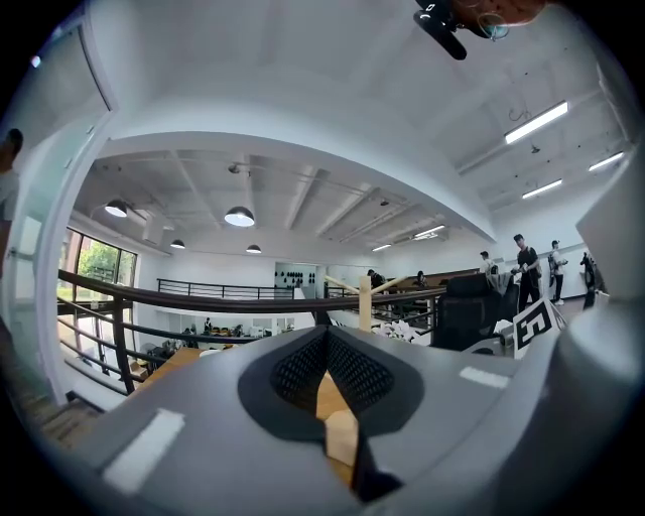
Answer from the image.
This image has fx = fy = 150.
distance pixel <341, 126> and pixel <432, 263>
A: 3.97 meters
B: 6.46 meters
B
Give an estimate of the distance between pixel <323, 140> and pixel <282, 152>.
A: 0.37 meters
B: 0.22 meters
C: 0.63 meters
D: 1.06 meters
A
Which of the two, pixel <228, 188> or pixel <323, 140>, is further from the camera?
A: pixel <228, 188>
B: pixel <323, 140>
A
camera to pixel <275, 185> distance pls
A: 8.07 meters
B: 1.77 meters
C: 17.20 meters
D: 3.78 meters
D
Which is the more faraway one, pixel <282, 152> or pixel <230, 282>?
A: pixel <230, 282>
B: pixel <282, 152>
A
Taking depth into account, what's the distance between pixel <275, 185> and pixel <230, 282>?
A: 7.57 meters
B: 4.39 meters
B
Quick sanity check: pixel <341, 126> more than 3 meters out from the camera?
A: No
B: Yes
A
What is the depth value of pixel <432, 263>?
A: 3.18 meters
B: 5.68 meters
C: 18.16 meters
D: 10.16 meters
B
